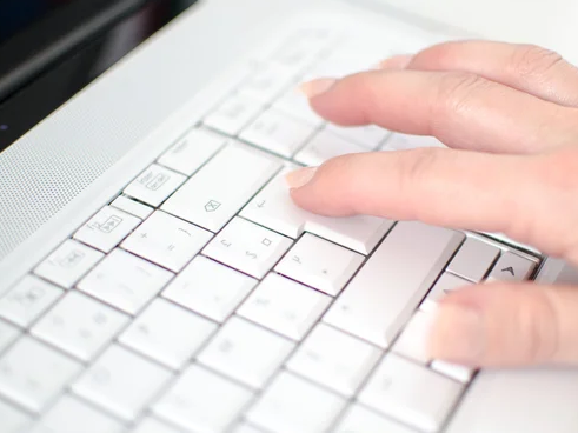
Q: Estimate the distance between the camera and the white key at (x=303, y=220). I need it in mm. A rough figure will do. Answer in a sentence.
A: The distance from the camera to the white key at (x=303, y=220) is 296 mm.
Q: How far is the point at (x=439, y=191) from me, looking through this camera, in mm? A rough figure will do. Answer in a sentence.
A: Looking through the camera, the point at (x=439, y=191) is about 277 mm away.
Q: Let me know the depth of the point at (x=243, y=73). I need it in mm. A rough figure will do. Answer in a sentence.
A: Along the camera's viewing axis, the point at (x=243, y=73) is 341 mm out.
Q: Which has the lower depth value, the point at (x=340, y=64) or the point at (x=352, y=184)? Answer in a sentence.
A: Of the point at (x=340, y=64) and the point at (x=352, y=184), the one in front from the camera's view is the point at (x=352, y=184).
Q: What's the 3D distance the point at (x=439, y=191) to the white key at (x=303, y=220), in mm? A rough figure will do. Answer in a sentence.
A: From the point at (x=439, y=191) to the white key at (x=303, y=220) it is 38 mm.
